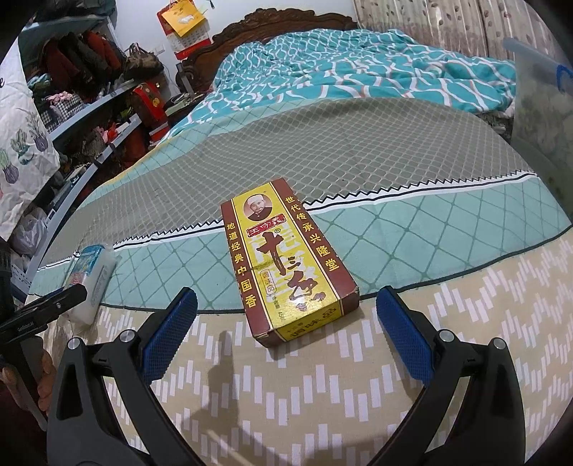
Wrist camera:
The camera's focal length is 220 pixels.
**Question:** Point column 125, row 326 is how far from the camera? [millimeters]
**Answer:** 148

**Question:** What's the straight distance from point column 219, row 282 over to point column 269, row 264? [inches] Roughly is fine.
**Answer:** 2

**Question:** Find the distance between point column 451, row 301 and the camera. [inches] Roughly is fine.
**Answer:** 4

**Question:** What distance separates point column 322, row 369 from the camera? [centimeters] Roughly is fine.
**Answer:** 10

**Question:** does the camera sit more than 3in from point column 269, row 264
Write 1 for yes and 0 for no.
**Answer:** 1

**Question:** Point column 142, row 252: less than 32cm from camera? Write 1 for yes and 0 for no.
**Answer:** 1

